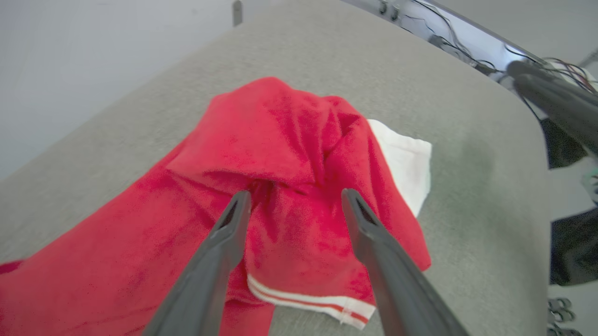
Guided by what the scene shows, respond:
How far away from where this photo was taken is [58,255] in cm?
16.1

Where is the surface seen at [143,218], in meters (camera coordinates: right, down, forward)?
(-0.123, 0.045, 0.181)

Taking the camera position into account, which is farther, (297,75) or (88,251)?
(297,75)

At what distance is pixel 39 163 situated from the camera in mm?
200

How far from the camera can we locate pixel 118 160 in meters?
0.210

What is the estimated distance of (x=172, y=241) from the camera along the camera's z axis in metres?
0.177

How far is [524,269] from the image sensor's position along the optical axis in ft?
0.716

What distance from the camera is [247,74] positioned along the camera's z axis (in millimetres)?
282

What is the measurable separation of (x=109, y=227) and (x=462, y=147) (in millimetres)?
364

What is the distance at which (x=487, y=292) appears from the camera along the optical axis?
198 mm

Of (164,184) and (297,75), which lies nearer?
(164,184)

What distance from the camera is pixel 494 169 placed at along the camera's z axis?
10.57 inches

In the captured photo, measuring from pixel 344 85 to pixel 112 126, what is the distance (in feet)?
0.865

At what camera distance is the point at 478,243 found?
218 mm

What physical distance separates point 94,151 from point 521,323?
423mm

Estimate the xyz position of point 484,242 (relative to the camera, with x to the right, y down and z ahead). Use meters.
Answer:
(0.182, 0.079, 0.220)

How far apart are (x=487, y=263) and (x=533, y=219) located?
0.332 ft

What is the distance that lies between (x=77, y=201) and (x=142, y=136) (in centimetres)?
7.7

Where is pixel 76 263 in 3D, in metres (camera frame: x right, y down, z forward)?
(-0.161, 0.074, 0.161)

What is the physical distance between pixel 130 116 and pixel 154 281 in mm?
169

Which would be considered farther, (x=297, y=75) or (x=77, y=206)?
(x=297, y=75)
